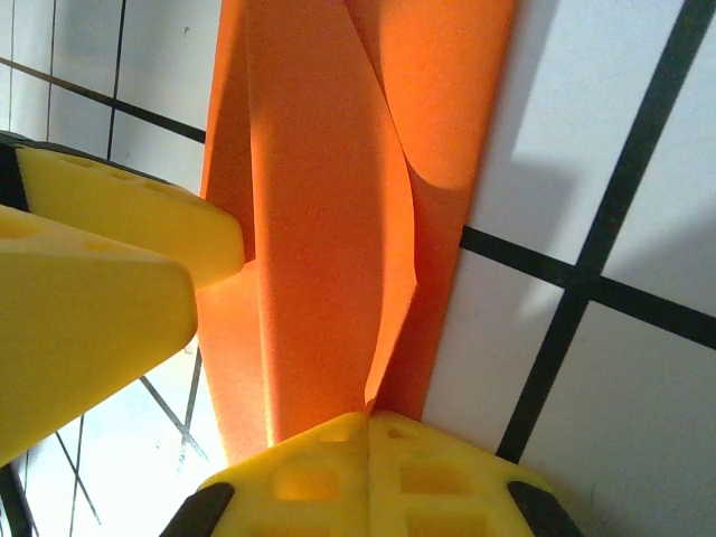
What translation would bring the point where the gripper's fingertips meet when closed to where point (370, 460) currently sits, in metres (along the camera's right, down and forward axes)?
(0.000, -0.005, -0.023)

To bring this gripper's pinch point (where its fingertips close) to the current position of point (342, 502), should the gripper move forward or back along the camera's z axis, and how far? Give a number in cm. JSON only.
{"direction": "back", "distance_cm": 3.3}

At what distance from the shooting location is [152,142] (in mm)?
165

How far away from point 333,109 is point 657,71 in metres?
0.056

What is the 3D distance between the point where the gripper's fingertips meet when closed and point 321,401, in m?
0.013

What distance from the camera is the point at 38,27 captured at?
262 mm

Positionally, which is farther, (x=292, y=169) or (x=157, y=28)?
(x=157, y=28)

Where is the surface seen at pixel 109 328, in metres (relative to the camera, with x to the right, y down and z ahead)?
(-0.038, 0.008, 0.067)

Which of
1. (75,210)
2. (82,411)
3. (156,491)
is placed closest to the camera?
(82,411)

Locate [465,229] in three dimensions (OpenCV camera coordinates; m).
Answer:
(0.020, -0.008, 0.081)

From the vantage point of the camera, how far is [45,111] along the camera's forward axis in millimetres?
259

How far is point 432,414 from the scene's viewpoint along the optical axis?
87mm

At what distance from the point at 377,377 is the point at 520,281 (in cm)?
3.5

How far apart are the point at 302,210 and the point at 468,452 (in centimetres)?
5.7

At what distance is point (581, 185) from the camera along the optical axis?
67 mm

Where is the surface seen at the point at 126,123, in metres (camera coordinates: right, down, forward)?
(-0.095, -0.062, 0.181)

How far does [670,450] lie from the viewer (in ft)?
0.200

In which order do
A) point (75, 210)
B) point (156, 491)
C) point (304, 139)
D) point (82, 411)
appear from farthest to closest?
1. point (156, 491)
2. point (75, 210)
3. point (304, 139)
4. point (82, 411)

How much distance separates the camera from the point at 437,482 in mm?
72

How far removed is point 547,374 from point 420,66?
0.059m

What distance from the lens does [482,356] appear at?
79mm

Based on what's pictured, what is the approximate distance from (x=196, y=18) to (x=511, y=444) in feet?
0.497

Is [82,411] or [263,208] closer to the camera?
[82,411]

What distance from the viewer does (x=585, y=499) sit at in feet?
0.225

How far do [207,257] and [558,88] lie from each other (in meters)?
0.093

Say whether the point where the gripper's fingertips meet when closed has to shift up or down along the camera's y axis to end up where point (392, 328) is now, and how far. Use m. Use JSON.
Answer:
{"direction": "up", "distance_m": 0.023}

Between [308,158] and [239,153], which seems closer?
[308,158]
